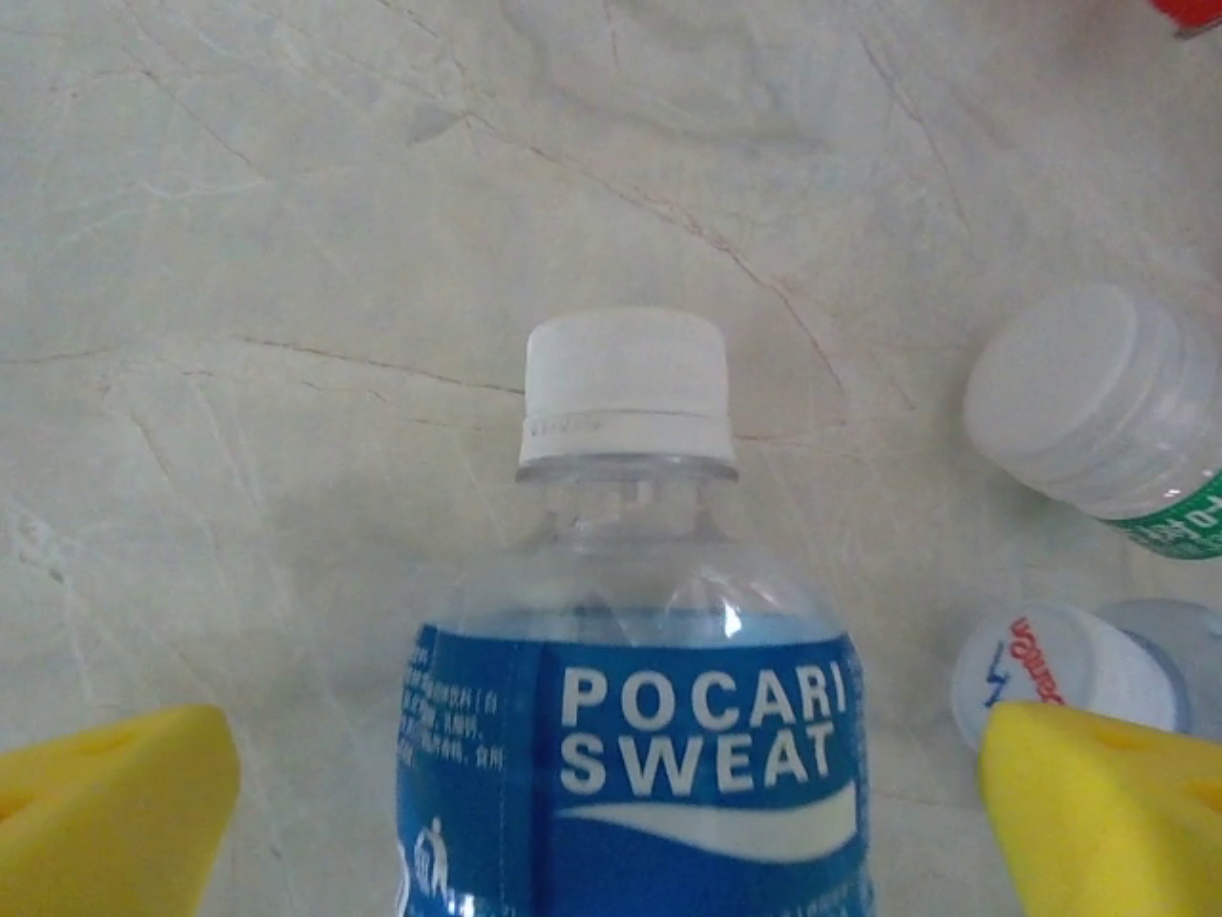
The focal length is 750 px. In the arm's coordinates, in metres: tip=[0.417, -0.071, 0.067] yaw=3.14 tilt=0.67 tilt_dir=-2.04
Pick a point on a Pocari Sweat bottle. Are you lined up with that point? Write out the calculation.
Pocari Sweat bottle: at (631, 765)
Spot straight below the gripper: (606, 744)
Offset right in the picture: about -0.003 m
Offset up in the picture: about 0.002 m
Picture right, in the arm's axes = (cos(yaw), sin(yaw)) = (cos(3.14), sin(3.14)) = (-1.000, 0.002)
Picture up, in the arm's axes = (-sin(yaw), cos(yaw)) = (-0.002, -1.000)
Move = offset right * picture right + offset up * picture up = -0.003 * (-1.000, 0.002) + 0.002 * (-0.002, -1.000) = (0.003, -0.002) m
Goal = tip + move = (0.417, -0.071) + (0.003, -0.002) = (0.420, -0.073) m
Distance to move = sqrt(0.003^2 + (-0.002)^2) = 0.004 m
Lined up (within 0.02 m)? 0.004 < 0.02, so yes
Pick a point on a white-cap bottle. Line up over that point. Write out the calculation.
White-cap bottle: at (1098, 402)
Spot straight below the gripper: (606, 744)
Offset right in the picture: about 0.090 m
Offset up in the picture: about 0.048 m
Picture right, in the arm's axes = (cos(yaw), sin(yaw)) = (cos(3.14), sin(3.14)) = (-1.000, 0.002)
Picture up, in the arm's axes = (-sin(yaw), cos(yaw)) = (-0.002, -1.000)
Move = offset right * picture right + offset up * picture up = 0.090 * (-1.000, 0.002) + 0.048 * (-0.002, -1.000) = (-0.090, -0.048) m
Goal = tip + move = (0.417, -0.071) + (-0.090, -0.048) = (0.327, -0.119) m
Distance to move = sqrt((-0.090)^2 + (-0.048)^2) = 0.102 m
Lined up before moving (within 0.02 m)? 0.102 >= 0.02, so no
